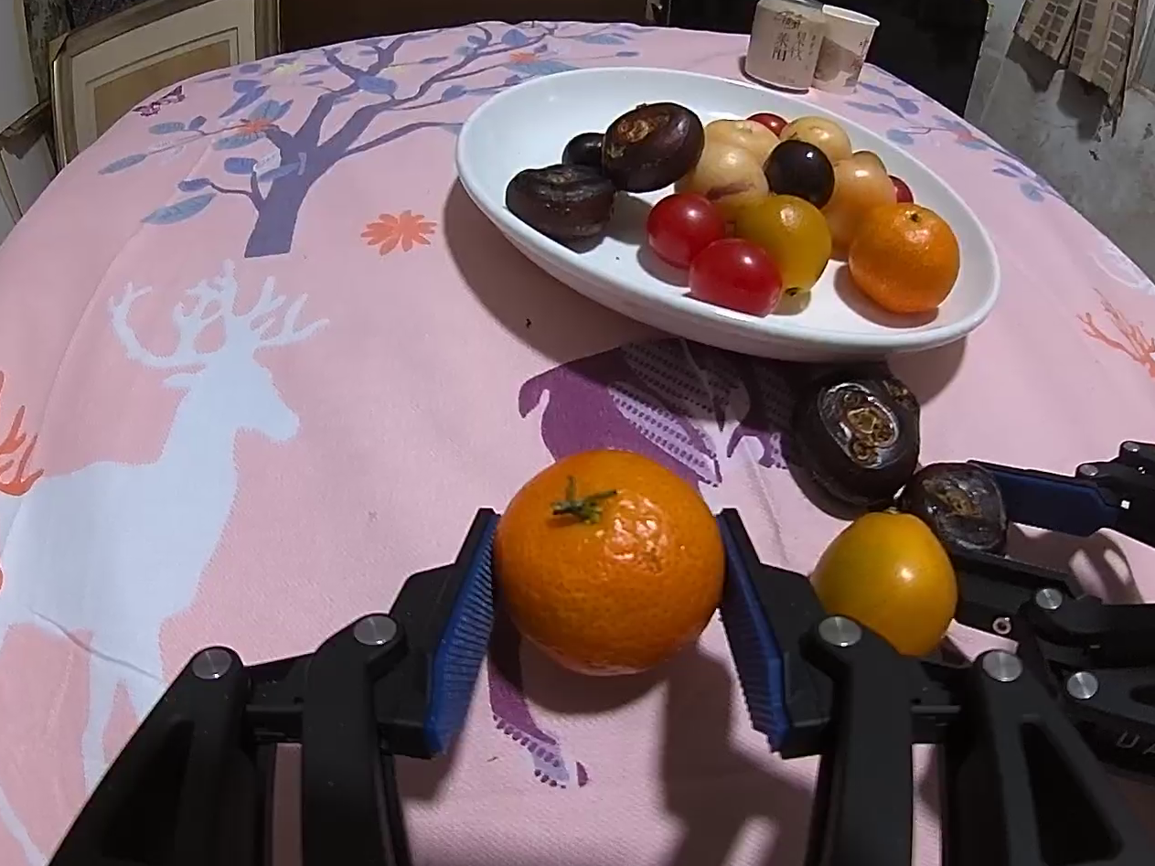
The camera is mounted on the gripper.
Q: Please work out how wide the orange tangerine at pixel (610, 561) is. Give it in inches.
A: 1.7 inches
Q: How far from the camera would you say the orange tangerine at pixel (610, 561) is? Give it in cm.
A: 9.2 centimeters
